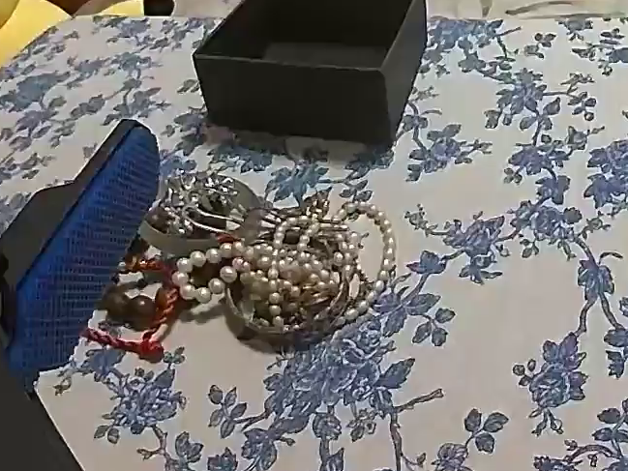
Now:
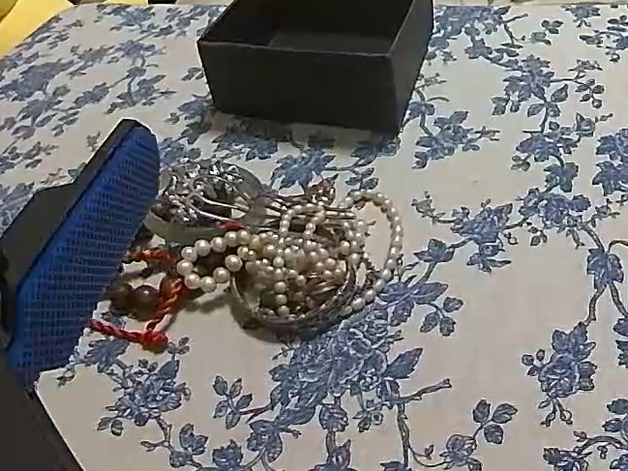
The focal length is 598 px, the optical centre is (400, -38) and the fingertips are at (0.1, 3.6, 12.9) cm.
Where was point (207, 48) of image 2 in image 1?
[202, 61]
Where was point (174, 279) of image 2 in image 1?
[170, 289]
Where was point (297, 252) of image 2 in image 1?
[291, 264]
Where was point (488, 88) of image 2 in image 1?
[481, 101]
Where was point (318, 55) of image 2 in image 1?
[313, 69]
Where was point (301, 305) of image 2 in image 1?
[295, 315]
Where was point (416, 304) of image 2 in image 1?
[409, 315]
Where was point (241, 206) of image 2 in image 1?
[236, 218]
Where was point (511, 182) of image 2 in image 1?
[503, 194]
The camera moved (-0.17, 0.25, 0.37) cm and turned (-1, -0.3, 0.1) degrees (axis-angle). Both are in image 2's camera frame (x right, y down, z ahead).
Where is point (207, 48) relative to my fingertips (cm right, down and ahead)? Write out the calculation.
In image 1: (202, 61)
Lens distortion: small
Corrected for the turn = (202, 61) rotated by (1, 0.3, -0.1) degrees = (206, 50)
Shift in y = 50 - 48 = 2 px, too small to triangulate
Estimated depth ≈ 35.7 cm
Right of the camera ≈ -12.1 cm
Down from the camera ≈ 5.4 cm
From the fingertips = (right, down, depth) - fingertips = (-12.1, 5.4, 35.7) - (0.1, 3.6, 12.9) = (-12.2, 1.8, 22.8) cm
Would the fingertips close on that exact spot? no
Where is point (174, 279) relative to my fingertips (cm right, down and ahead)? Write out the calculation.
In image 1: (170, 289)
Lens distortion: too large to triangulate
Estimated depth ≈ 23.9 cm
Right of the camera ≈ -10.7 cm
Down from the camera ≈ 15.0 cm
From the fingertips = (right, down, depth) - fingertips = (-10.7, 15.0, 23.9) - (0.1, 3.6, 12.9) = (-10.8, 11.4, 11.0) cm
Would the fingertips close on that exact spot? no
